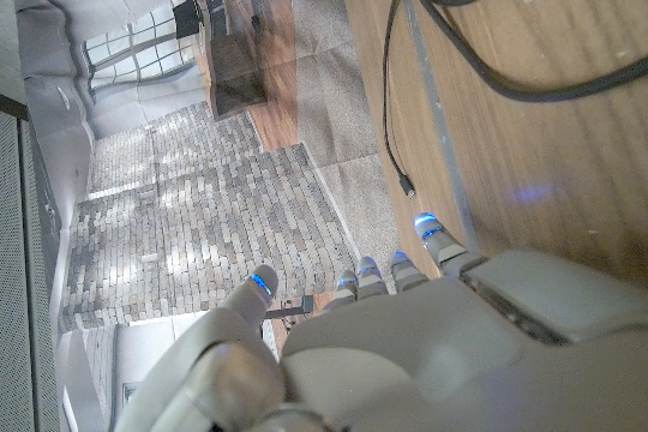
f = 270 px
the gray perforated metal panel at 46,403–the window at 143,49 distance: 1474 mm
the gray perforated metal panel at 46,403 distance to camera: 1202 mm
